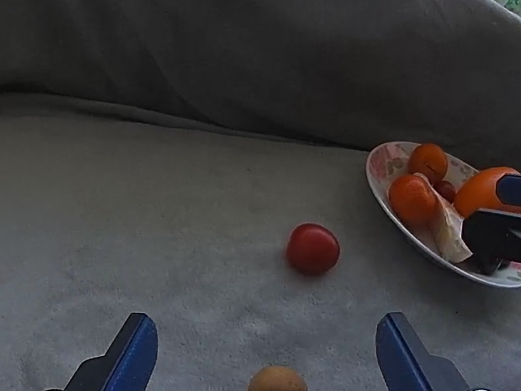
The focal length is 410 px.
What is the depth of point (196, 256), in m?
0.243
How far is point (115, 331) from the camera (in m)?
0.189
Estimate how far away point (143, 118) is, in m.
0.340
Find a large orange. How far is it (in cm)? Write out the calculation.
Pixel: (412, 199)
Edges: (396, 178), (430, 223)
Span in the image = sqrt((430 - 396)**2 + (223 - 178)**2) = 56 px
Actual span ~ 4.3 cm
Distance from the camera = focal length * actual span / span in the image = 410 * 4.3 / 56 = 31.5 cm
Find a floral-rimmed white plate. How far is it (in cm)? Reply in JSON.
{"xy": [387, 160], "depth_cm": 34.8}
